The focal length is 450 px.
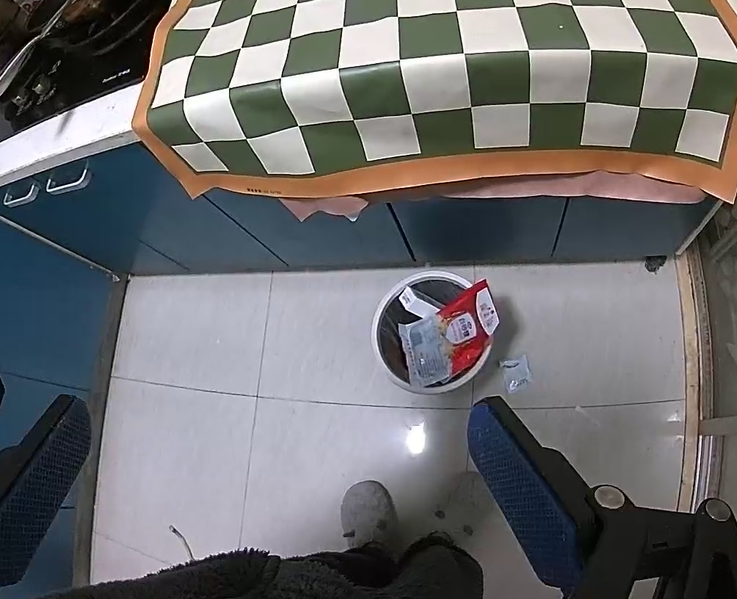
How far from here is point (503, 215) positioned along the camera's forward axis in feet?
2.94

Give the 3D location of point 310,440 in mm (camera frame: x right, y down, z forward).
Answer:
(-147, 379, 1184)

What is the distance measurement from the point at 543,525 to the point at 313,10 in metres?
0.67

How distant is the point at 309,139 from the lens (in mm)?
621

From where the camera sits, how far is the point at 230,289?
1.37 meters

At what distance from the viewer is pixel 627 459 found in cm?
98.0

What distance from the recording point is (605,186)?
24.29 inches

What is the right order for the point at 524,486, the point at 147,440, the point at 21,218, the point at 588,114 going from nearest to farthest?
the point at 524,486 → the point at 588,114 → the point at 21,218 → the point at 147,440

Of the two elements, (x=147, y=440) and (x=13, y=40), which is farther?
(x=147, y=440)

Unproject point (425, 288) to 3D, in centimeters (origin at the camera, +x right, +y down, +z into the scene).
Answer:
(13.8, -2.5, 109.6)

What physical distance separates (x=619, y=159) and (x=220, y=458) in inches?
47.92

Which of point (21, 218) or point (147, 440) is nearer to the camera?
point (21, 218)

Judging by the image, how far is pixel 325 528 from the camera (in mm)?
1101

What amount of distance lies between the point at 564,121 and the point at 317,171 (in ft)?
1.24

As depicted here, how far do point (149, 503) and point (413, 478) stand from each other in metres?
0.83

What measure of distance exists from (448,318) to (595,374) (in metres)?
0.44

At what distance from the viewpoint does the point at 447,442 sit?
43.66 inches

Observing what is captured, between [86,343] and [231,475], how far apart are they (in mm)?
655

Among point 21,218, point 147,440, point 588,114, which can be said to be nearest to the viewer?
point 588,114

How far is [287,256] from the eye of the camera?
3.962ft

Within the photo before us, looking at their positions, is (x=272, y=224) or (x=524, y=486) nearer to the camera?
(x=524, y=486)

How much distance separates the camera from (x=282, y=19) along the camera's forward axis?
22.54 inches

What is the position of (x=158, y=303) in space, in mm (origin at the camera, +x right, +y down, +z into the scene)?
(-699, 19, 1419)
